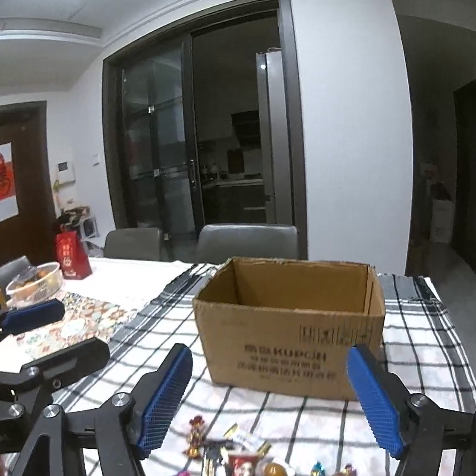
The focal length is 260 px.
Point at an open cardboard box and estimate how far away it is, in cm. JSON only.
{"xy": [292, 335], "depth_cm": 29.5}
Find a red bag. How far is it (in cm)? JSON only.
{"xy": [72, 254], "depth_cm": 78.3}
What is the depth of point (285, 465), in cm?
24.5
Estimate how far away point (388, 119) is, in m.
1.09
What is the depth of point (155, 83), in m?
1.42
